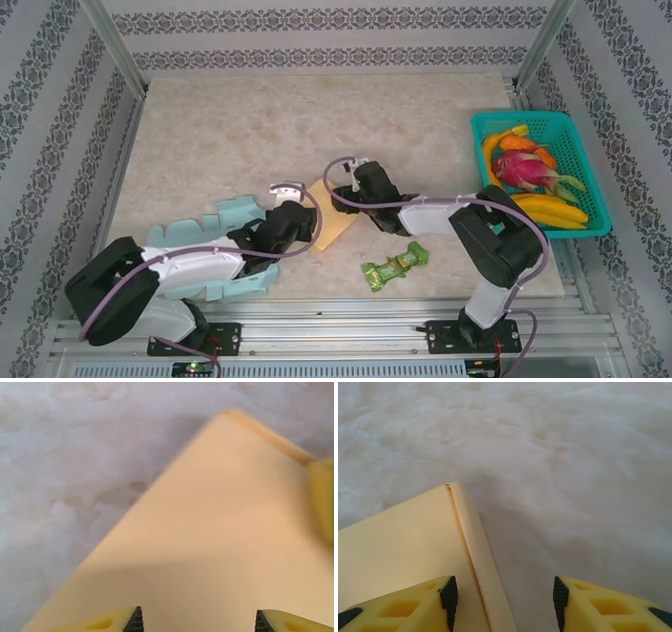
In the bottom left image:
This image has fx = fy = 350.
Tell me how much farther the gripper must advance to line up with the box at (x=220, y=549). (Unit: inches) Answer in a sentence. In the gripper's forward direction, the gap from the tips to the box at (x=220, y=549) measures 2.8 in.
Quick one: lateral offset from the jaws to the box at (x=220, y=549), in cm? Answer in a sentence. The side offset from the fingertips to the box at (x=220, y=549) works out to 1.0 cm to the right.
